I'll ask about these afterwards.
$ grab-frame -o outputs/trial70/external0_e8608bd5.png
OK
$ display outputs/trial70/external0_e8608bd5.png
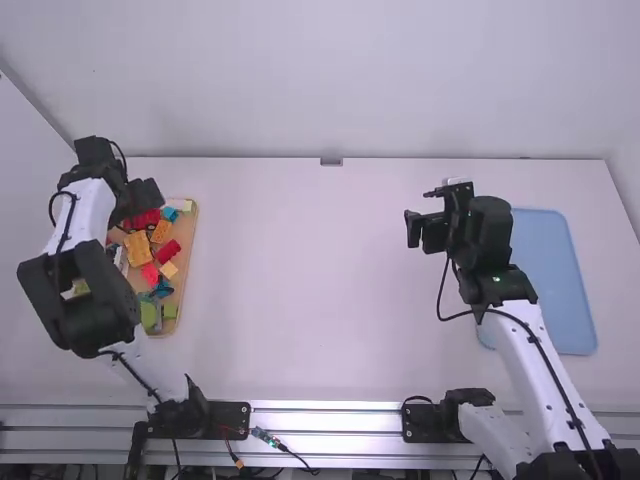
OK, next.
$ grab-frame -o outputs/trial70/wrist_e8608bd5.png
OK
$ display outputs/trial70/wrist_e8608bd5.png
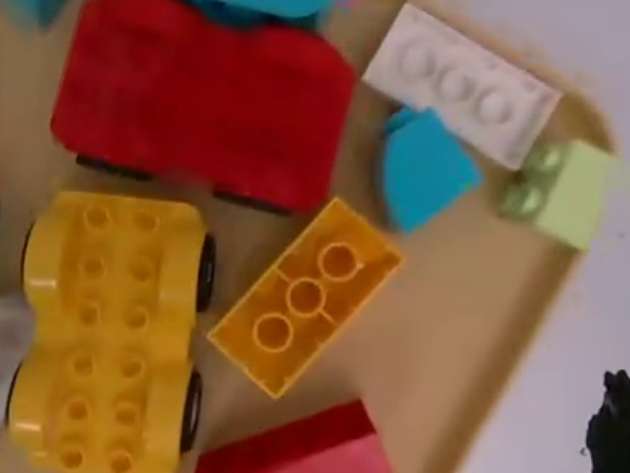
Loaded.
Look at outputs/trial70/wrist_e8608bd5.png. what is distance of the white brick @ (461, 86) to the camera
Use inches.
8.9 inches

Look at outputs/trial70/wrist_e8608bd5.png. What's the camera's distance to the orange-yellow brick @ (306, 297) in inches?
8.5 inches

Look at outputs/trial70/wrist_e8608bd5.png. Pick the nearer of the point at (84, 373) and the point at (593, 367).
the point at (84, 373)

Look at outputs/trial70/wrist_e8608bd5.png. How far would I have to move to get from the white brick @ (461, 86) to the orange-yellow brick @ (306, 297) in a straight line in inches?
3.7 inches

